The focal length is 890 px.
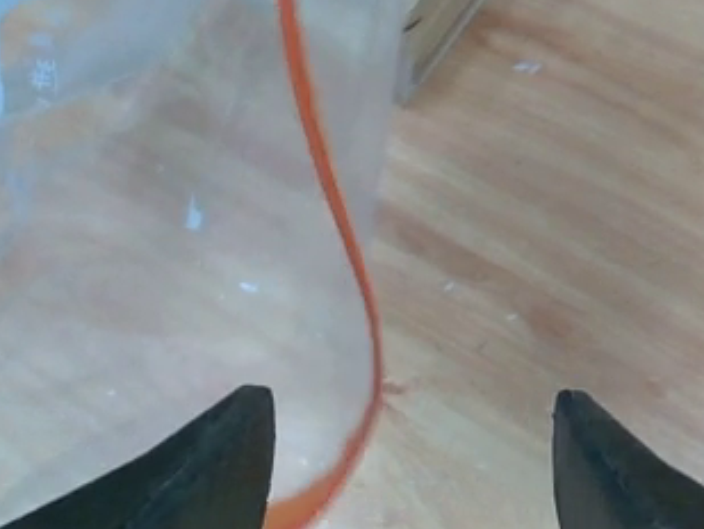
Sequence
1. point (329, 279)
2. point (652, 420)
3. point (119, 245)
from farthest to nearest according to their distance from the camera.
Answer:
point (119, 245) → point (329, 279) → point (652, 420)

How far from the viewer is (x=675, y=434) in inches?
13.27

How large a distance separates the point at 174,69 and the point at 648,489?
0.361 metres

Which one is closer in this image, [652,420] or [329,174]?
[652,420]

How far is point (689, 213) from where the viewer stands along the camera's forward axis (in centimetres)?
34.7

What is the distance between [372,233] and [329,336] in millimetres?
48

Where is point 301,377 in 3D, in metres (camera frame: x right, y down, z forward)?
(-0.021, 0.048, 0.384)

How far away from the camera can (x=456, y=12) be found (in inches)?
14.38

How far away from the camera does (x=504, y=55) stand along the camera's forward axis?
0.377 meters

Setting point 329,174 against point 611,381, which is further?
point 329,174

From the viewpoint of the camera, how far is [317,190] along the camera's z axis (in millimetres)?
393

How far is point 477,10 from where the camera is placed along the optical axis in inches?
15.08

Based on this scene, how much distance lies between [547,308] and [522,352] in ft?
0.067

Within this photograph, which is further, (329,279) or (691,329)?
(329,279)

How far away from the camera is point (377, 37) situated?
389 millimetres

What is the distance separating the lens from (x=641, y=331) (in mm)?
346

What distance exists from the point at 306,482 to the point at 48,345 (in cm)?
13.7

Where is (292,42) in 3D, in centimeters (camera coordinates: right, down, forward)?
(-2.5, -9.6, 39.4)

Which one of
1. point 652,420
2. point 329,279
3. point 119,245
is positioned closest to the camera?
point 652,420

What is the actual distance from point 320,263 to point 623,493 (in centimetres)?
29.8

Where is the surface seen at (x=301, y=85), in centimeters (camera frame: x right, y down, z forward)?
(-2.1, -7.8, 39.5)

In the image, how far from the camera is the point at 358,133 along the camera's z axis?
0.391 metres

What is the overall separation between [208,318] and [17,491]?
0.119 m
